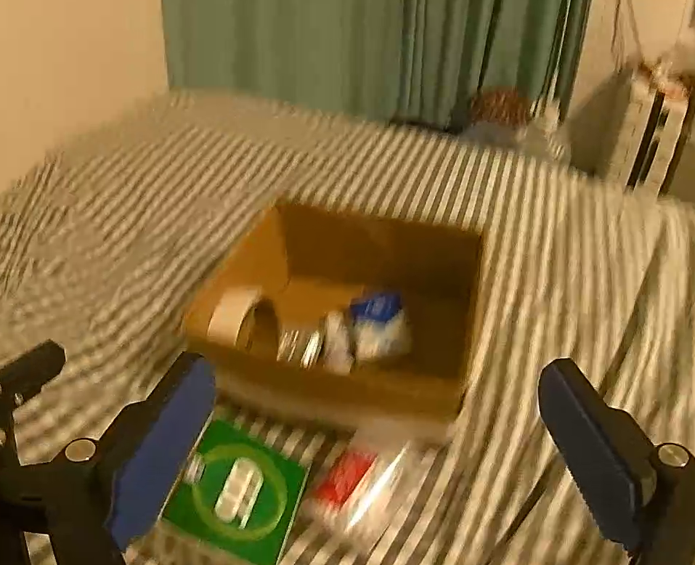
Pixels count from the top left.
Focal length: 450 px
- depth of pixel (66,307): 17.4 inches
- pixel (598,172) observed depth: 71.8 inches
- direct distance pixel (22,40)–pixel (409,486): 31.5 inches
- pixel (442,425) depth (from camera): 12.5 inches
